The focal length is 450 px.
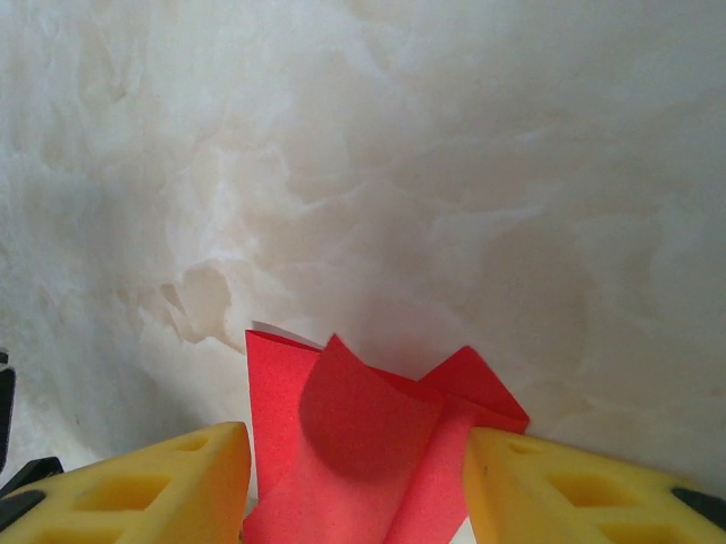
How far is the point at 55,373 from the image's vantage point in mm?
249

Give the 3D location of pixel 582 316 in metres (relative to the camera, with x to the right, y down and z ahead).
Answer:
(0.037, 0.007, 0.074)

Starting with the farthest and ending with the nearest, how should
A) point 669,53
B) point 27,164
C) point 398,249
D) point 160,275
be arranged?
point 27,164 > point 160,275 > point 398,249 > point 669,53

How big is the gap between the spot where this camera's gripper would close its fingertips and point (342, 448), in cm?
1.8

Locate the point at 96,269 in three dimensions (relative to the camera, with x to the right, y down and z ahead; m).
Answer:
(-0.113, -0.003, 0.187)

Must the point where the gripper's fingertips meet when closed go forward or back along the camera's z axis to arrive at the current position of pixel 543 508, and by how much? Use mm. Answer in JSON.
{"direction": "back", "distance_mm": 31}

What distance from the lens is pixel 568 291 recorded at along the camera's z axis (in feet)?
0.25

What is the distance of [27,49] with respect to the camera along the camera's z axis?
187 mm

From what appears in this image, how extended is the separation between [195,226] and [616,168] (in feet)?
0.38

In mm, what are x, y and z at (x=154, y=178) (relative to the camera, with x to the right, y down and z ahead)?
(-69, -32, 146)

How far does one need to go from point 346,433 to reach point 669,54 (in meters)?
0.10

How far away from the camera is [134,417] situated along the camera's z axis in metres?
0.19

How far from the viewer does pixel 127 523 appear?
5.8 centimetres

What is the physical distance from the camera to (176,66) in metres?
0.13

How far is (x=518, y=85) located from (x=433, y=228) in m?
0.03

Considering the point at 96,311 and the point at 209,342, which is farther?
the point at 96,311

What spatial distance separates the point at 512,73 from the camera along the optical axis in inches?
2.89

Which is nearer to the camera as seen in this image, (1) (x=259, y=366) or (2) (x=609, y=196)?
(2) (x=609, y=196)

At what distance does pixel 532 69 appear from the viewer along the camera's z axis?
0.234 feet

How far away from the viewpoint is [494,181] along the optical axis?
0.08 m

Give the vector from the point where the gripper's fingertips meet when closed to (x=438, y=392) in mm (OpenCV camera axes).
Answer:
(15, -11, 0)

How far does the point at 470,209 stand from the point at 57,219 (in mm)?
202

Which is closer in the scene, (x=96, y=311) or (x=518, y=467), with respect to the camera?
(x=518, y=467)

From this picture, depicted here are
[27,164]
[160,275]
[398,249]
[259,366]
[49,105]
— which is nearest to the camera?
[398,249]

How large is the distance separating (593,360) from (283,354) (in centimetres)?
7.6

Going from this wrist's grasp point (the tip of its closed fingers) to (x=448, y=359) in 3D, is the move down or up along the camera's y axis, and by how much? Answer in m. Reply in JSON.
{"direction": "up", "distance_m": 0.018}

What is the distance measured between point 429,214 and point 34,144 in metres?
0.21
